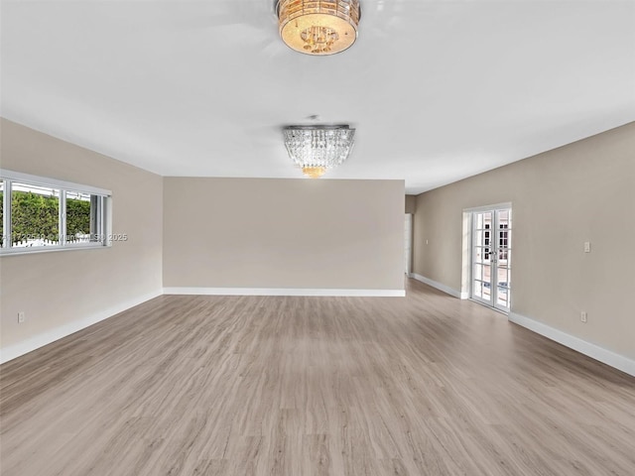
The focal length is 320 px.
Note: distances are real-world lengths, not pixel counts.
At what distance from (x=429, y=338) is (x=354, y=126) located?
2.85 metres

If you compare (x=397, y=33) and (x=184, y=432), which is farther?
(x=184, y=432)

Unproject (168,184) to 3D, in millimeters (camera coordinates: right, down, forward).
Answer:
(-3189, -1134, 6941)

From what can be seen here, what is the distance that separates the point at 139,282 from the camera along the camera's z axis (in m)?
6.06

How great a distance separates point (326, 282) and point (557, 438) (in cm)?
503

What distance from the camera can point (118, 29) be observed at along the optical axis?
183 centimetres

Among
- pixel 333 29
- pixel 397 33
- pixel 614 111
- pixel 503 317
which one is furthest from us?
pixel 503 317

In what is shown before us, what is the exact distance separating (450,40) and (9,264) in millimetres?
4497

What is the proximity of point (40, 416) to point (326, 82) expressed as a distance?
10.8ft

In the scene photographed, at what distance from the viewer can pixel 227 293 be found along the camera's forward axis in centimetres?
698

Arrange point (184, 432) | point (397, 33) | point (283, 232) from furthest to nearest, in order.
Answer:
point (283, 232) → point (184, 432) → point (397, 33)

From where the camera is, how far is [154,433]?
7.33ft

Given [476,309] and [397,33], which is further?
[476,309]

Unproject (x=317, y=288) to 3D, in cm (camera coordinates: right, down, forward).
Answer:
(1, 109, 704)

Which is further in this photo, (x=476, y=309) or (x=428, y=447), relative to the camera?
(x=476, y=309)

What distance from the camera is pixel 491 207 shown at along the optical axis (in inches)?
229

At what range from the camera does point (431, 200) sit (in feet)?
28.1

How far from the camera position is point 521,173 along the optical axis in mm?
5023

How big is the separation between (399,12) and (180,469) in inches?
111

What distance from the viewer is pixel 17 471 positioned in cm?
188

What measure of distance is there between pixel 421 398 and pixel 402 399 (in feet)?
0.54

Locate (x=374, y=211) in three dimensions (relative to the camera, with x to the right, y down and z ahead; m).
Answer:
(1.23, -0.57, 7.00)

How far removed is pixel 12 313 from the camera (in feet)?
11.2
